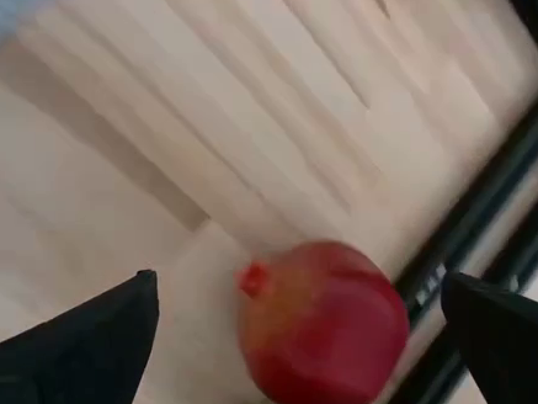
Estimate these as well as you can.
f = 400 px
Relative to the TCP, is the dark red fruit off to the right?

yes

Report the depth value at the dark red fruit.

16.5 cm

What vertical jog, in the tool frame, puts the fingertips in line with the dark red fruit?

down: 4.2 cm

